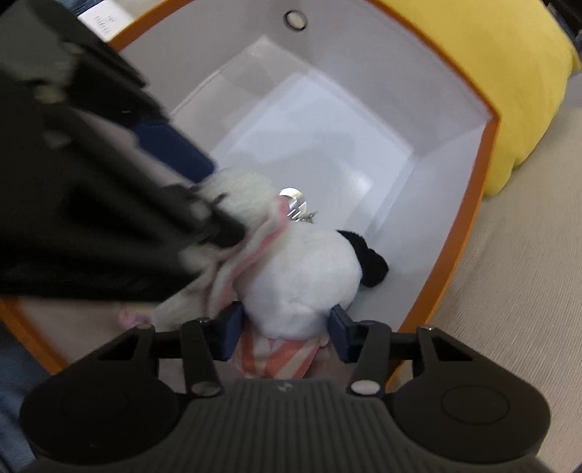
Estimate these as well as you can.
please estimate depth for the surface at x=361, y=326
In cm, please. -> Approx. 9.8 centimetres.
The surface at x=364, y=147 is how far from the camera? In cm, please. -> Approx. 21.9 centimetres.
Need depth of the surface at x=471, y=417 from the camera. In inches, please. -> Approx. 1.5 inches.
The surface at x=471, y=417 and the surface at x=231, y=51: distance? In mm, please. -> Approx. 265 millimetres.
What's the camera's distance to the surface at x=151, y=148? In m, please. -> Approx. 0.111 metres.
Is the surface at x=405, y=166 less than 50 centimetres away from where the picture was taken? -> Yes.
